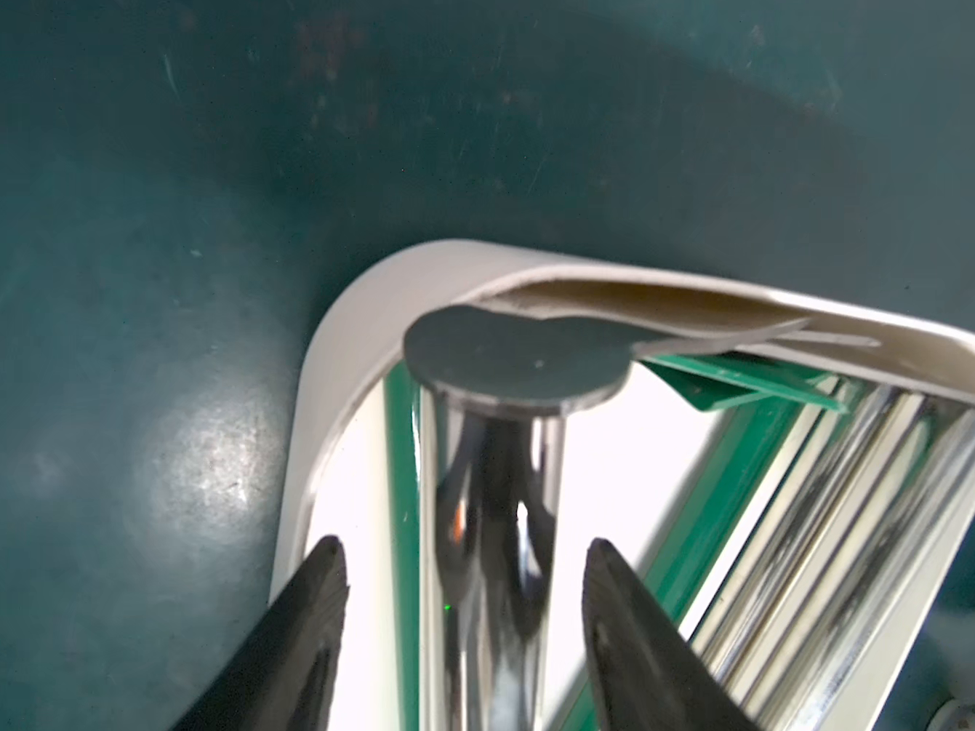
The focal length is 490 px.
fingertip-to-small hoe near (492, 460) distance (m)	0.029
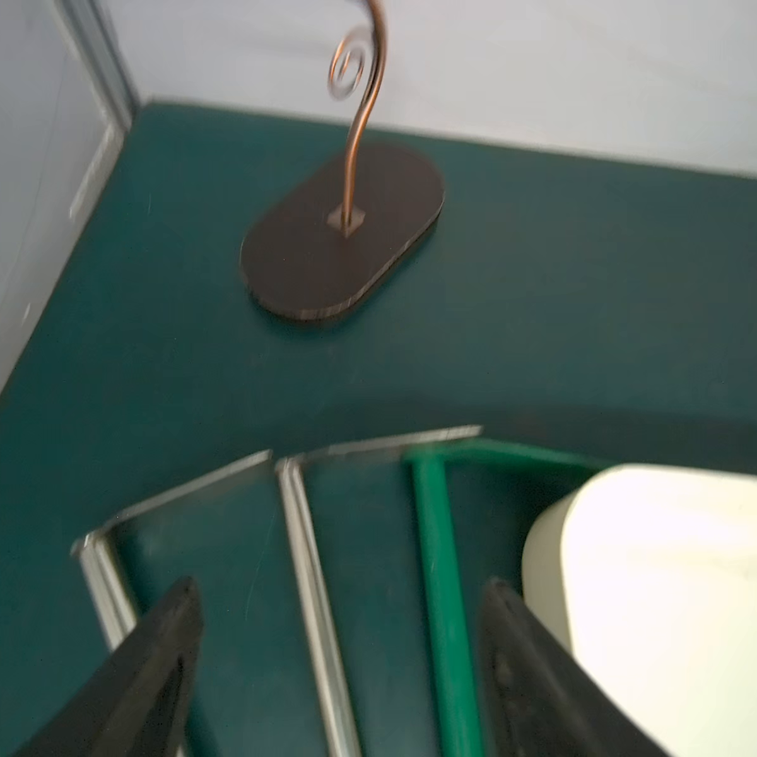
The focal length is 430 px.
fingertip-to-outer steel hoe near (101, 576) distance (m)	0.226
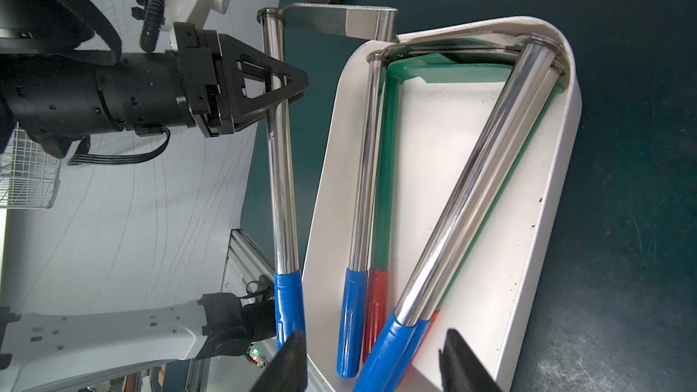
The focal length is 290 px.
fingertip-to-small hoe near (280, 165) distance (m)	0.198
